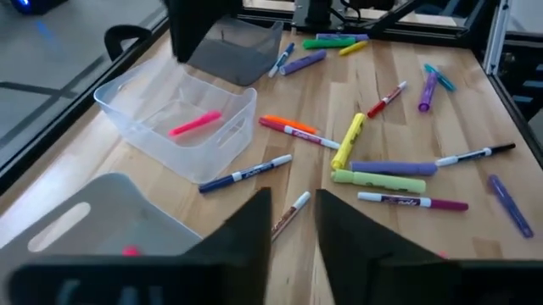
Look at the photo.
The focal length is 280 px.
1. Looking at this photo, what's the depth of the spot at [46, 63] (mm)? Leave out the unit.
2299
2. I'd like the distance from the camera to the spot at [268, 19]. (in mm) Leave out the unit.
683
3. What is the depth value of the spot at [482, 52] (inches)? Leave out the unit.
24.2
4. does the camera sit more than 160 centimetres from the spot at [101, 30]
Yes.
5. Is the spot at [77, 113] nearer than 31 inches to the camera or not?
Yes.
